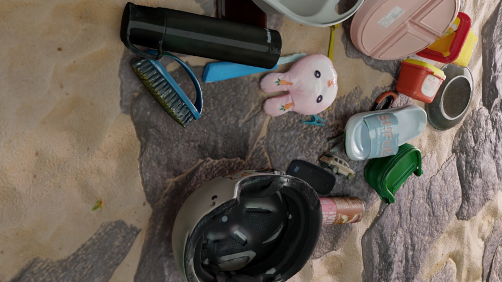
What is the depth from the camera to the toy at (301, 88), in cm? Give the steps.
Edge pixels: (259, 85), (337, 85)
Actual span across the line of sight ≈ 14.7 cm
Span in the image = 337 − 259 = 78 px
Focal length ≈ 500 px
Depth = focal length × actual span ÷ span in the image = 500 × 14.7 ÷ 78 = 94.2 cm
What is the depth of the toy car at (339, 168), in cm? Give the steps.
Edge pixels: (321, 154), (354, 177)
Actual span across the line of sight ≈ 8.4 cm
Span in the image = √((354 − 321)² + (177 − 154)²) = 40 px
Depth = focal length × actual span ÷ span in the image = 500 × 8.4 ÷ 40 = 105.0 cm
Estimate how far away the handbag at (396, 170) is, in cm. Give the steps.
Edge pixels: (374, 190), (416, 147)
Actual span across the line of sight ≈ 13.7 cm
Span in the image = √((416 − 374)² + (190 − 147)²) = 60 px
Depth = focal length × actual span ÷ span in the image = 500 × 13.7 ÷ 60 = 114.2 cm
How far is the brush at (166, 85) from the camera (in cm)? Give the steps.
Edge pixels: (144, 58), (196, 119)
Actual span across the line of sight ≈ 12.8 cm
Span in the image = √((196 − 144)² + (119 − 58)²) = 80 px
Depth = focal length × actual span ÷ span in the image = 500 × 12.8 ÷ 80 = 80.0 cm
